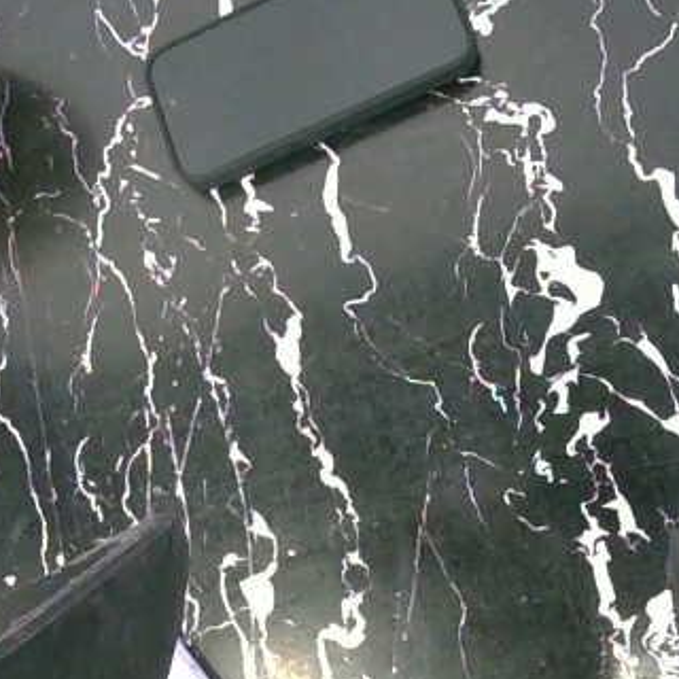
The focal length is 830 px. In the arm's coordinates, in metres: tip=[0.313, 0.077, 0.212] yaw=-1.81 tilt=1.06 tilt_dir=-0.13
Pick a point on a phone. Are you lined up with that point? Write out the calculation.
Phone: at (368, 32)
Going straight down, the gripper lands at: (529, 562)
Gap right in the picture ≈ -0.064 m
Gap up in the picture ≈ 0.239 m
Picture right, in the arm's axes = (cos(yaw), sin(yaw)) = (cos(-1.81), sin(-1.81)) = (-0.237, -0.972)
Picture up, in the arm's axes = (-sin(yaw), cos(yaw)) = (0.972, -0.237)
Move = gap right × picture right + gap up × picture up = -0.064 × (-0.237, -0.972) + 0.239 × (0.972, -0.237) = (0.247, 0.006) m
New position = tip + move = (0.313, 0.077) + (0.247, 0.006) = (0.560, 0.083) m
Distance to move = √(0.247² + 0.006²) = 0.247 m
Lined up (within 0.02 m)? 0.247 ≥ 0.02, so no
